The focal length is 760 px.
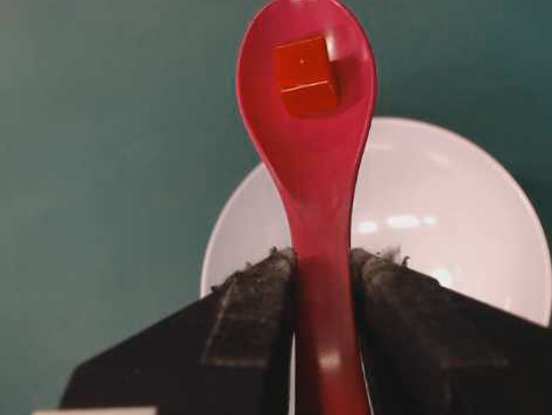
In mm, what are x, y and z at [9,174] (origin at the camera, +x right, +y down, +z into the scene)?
(-168, -21, 479)

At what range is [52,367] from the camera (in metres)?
0.425

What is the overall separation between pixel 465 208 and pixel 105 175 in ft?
0.719

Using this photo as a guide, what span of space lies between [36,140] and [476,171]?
28.4 cm

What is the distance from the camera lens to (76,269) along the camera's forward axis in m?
0.442

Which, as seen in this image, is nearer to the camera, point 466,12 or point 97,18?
point 466,12

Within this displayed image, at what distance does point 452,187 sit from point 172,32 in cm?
21.9

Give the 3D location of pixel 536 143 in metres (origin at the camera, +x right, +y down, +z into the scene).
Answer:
(0.135, -0.033, 0.393)

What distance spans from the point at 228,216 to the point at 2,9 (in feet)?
0.911

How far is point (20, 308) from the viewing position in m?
0.444

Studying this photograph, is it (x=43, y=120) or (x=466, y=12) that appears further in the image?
(x=43, y=120)

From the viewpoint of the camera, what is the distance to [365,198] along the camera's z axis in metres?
0.391

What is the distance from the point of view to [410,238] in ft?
1.267

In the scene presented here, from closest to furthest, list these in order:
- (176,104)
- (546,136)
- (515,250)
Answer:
(515,250) < (546,136) < (176,104)

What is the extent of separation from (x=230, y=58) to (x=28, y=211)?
15.5cm

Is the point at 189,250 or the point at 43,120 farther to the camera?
the point at 43,120

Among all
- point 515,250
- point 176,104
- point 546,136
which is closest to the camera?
point 515,250

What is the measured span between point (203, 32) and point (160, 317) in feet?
0.593

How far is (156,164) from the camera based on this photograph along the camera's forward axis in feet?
1.483

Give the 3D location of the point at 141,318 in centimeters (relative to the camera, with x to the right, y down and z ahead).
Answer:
(-7.5, 6.2, 42.0)

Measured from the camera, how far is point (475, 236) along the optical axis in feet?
1.170

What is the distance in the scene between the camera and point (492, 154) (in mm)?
398

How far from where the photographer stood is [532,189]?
38.6cm
